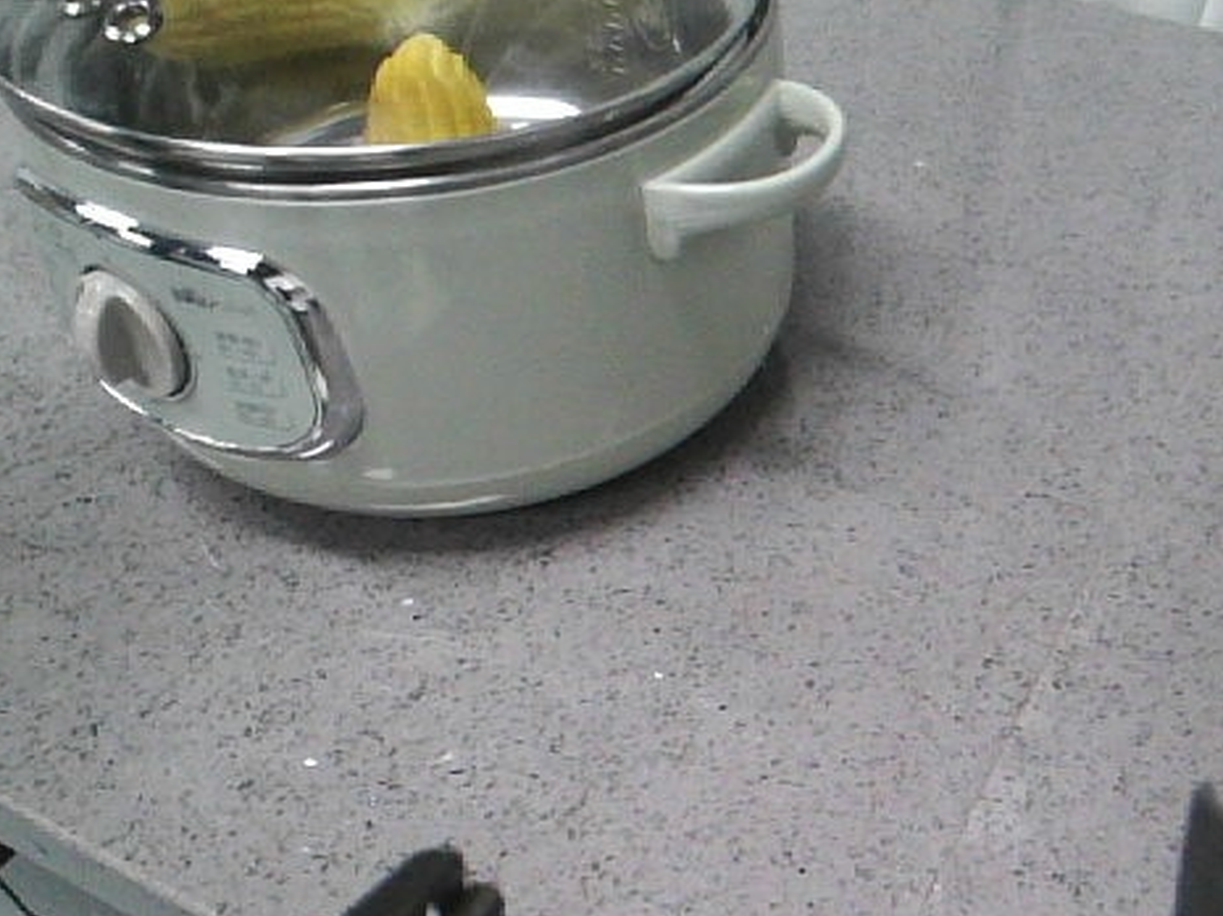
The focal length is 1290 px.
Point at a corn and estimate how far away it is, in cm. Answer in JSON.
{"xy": [430, 96], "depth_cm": 45.2}
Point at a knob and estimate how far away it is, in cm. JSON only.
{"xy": [132, 346], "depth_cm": 36.9}
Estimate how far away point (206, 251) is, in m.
0.346
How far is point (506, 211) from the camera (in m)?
0.344
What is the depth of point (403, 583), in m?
0.423
